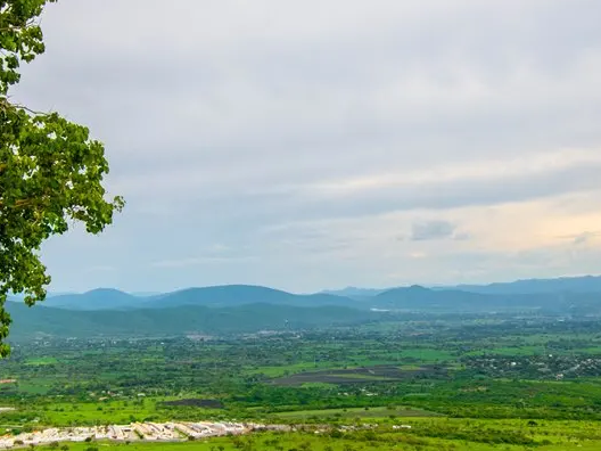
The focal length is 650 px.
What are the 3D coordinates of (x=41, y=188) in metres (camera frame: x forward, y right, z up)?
(16.59, -6.54, 0.99)

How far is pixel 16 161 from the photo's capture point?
15973 millimetres

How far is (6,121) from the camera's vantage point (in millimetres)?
16817

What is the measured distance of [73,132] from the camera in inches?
661

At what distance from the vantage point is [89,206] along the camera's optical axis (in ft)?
55.7

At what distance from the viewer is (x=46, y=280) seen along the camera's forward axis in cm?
1734

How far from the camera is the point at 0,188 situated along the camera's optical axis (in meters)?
16.8

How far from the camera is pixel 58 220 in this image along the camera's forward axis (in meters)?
16.9

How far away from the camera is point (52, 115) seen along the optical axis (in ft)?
54.4

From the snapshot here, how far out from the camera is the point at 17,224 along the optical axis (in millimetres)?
17089
